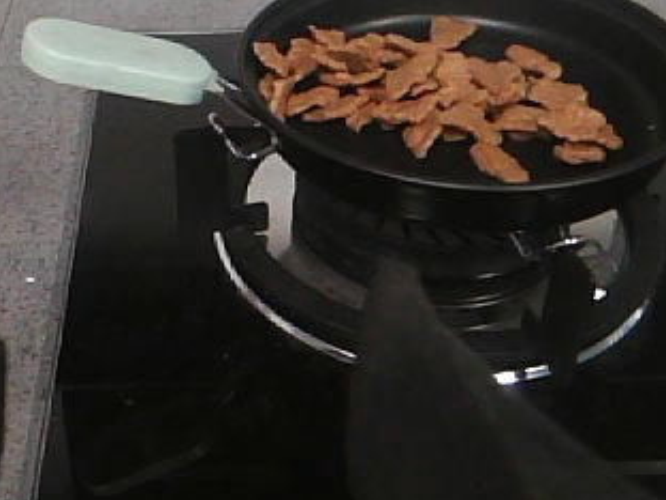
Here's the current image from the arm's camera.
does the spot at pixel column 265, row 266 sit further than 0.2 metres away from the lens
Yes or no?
yes
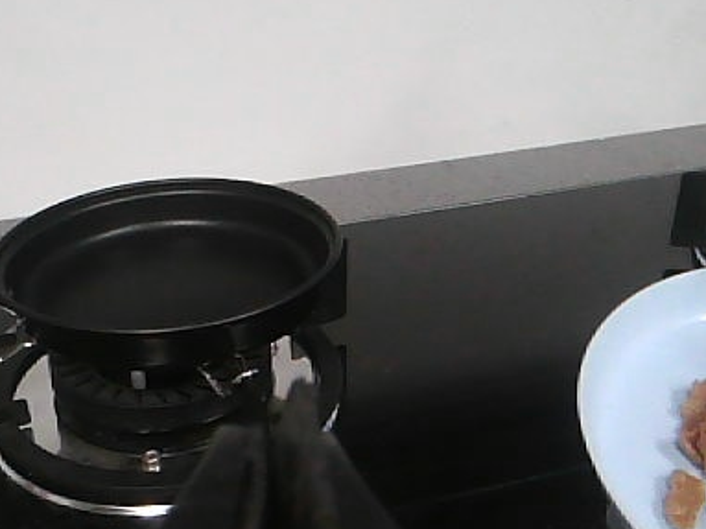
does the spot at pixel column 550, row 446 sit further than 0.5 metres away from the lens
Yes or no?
no
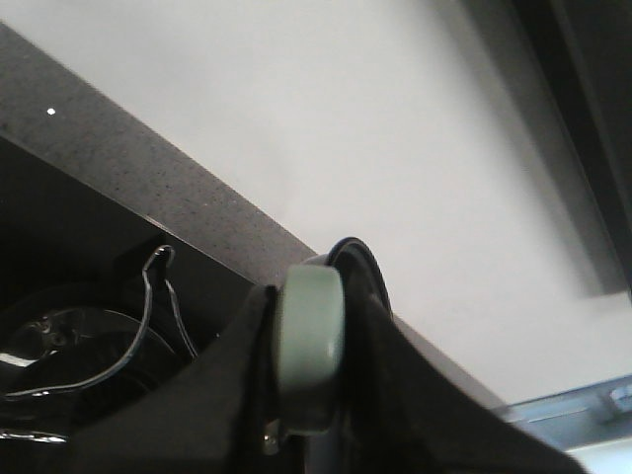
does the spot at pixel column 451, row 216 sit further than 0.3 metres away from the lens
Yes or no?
yes
